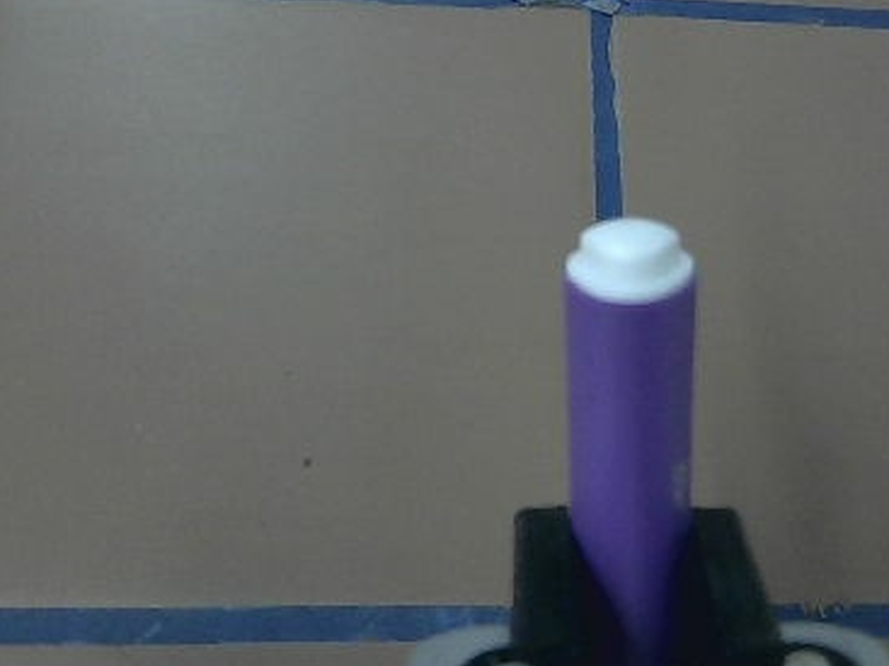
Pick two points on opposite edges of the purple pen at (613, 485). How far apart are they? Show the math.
Real size ≈ 1.5 cm
Edges: (572, 485), (689, 485)
Size in the image = 689 − 572 = 117 px
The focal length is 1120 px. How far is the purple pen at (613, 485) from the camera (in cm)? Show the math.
Depth = focal length × real size ÷ size in the image = 1120 × 1.5 ÷ 117 = 14.4 cm
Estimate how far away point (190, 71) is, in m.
0.424
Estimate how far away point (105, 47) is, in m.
0.426
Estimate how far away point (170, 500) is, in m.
0.344
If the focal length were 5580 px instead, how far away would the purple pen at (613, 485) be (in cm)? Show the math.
Depth = focal length × real size ÷ size in the image = 5580 × 1.5 ÷ 117 = 71.5 cm
